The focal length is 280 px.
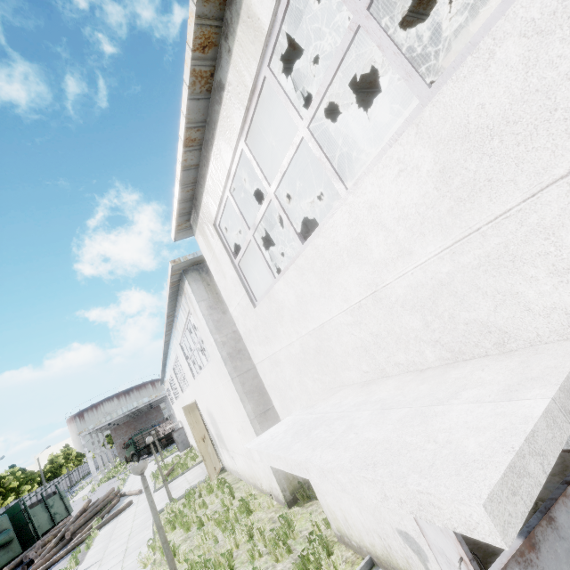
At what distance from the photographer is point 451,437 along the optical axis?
1.45 meters

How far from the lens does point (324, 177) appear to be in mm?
9852

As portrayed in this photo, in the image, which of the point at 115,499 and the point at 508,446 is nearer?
the point at 508,446

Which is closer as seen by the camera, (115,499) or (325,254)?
(325,254)

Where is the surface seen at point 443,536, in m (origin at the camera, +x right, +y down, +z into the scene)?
(1.63, 2.57, 2.91)

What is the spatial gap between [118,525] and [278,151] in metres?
20.7

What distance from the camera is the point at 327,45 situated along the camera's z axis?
507 cm

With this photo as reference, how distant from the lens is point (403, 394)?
7.93ft

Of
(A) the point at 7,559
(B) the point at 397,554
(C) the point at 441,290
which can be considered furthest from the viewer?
(A) the point at 7,559

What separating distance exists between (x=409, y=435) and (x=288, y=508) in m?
8.47

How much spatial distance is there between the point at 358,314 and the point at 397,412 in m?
1.38

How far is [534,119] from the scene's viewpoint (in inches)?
65.4

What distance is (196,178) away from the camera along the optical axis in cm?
616

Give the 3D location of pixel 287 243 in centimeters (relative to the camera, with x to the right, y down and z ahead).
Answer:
(7, -122, 839)

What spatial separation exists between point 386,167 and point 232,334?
796 centimetres

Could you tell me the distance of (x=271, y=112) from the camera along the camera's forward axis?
571cm

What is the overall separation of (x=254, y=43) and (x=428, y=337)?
3.87 meters

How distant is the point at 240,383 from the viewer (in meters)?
8.98

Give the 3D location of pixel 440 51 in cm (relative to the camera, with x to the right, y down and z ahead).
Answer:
(392, -590, 720)

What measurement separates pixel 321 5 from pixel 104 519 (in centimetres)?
2523

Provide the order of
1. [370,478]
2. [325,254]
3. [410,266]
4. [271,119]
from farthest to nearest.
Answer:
1. [271,119]
2. [325,254]
3. [410,266]
4. [370,478]

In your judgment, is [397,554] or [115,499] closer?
[397,554]

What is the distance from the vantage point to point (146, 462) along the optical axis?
5387 mm
